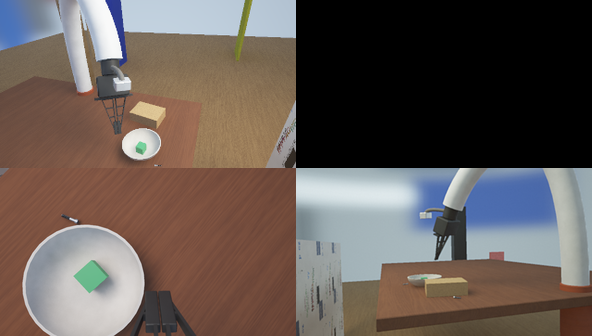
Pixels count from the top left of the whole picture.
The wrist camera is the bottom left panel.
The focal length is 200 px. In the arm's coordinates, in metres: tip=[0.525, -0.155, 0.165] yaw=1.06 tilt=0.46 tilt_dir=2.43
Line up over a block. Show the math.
Block: pixel (91, 275)
Spot straight below the gripper: (145, 283)
Error right in the picture ≈ -0.064 m
Error up in the picture ≈ 0.012 m
Picture right, in the arm's axes = (cos(yaw), sin(yaw)) = (cos(1.06), sin(1.06)) = (0.489, 0.872)
Picture up, in the arm's axes = (-sin(yaw), cos(yaw)) = (-0.872, 0.489)
Move = error right × picture right + error up × picture up = -0.064 × (0.489, 0.872) + 0.012 × (-0.872, 0.489) = (-0.042, -0.050) m
Target = tip + move = (0.525, -0.155) + (-0.042, -0.050) = (0.483, -0.205) m
Distance to move = √((-0.042)² + (-0.050)²) = 0.065 m
Lined up before moving (within 0.02 m)? 0.065 ≥ 0.02, so no
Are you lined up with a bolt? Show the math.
Bolt: pixel (70, 219)
Spot straight below the gripper: (145, 283)
Error right in the picture ≈ -0.093 m
Error up in the picture ≈ 0.082 m
Picture right, in the arm's axes = (cos(yaw), sin(yaw)) = (cos(1.06), sin(1.06)) = (0.489, 0.872)
Picture up, in the arm's axes = (-sin(yaw), cos(yaw)) = (-0.872, 0.489)
Move = error right × picture right + error up × picture up = -0.093 × (0.489, 0.872) + 0.082 × (-0.872, 0.489) = (-0.117, -0.041) m
Target = tip + move = (0.525, -0.155) + (-0.117, -0.041) = (0.408, -0.196) m
Distance to move = √((-0.117)² + (-0.041)²) = 0.124 m
Lined up (within 0.02 m)? 0.124 ≥ 0.02, so no
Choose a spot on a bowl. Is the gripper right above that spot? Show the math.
Bowl: pixel (68, 297)
Spot straight below the gripper: (145, 283)
Error right in the picture ≈ -0.095 m
Error up in the picture ≈ -0.015 m
Picture right, in the arm's axes = (cos(yaw), sin(yaw)) = (cos(1.06), sin(1.06)) = (0.489, 0.872)
Picture up, in the arm's axes = (-sin(yaw), cos(yaw)) = (-0.872, 0.489)
Move = error right × picture right + error up × picture up = -0.095 × (0.489, 0.872) + (-0.015) × (-0.872, 0.489) = (-0.033, -0.090) m
Target = tip + move = (0.525, -0.155) + (-0.033, -0.090) = (0.492, -0.245) m
Distance to move = √((-0.033)² + (-0.090)²) = 0.096 m
Lined up (within 0.02 m)? 0.096 ≥ 0.02, so no
